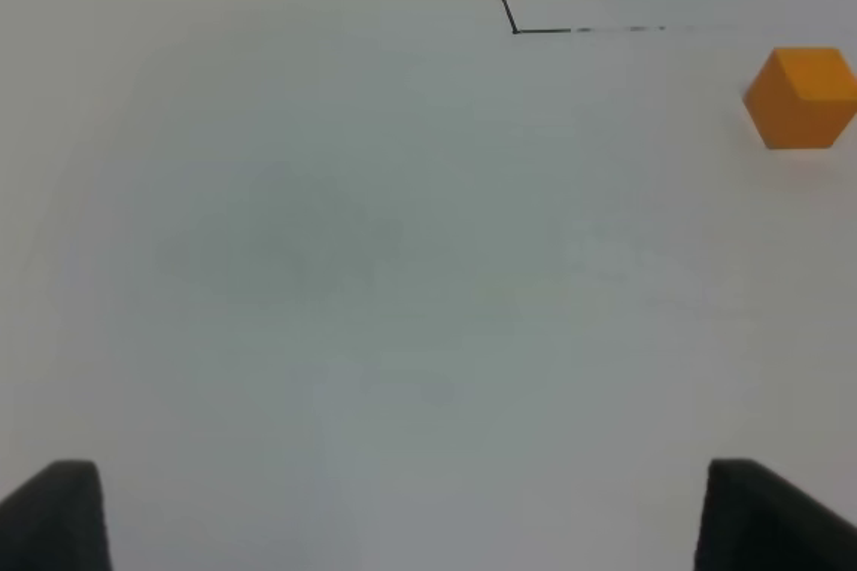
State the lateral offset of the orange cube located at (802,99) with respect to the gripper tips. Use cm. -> From here, 21.3 cm to the right.
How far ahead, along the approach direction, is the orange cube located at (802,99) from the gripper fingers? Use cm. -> 36.6 cm ahead.
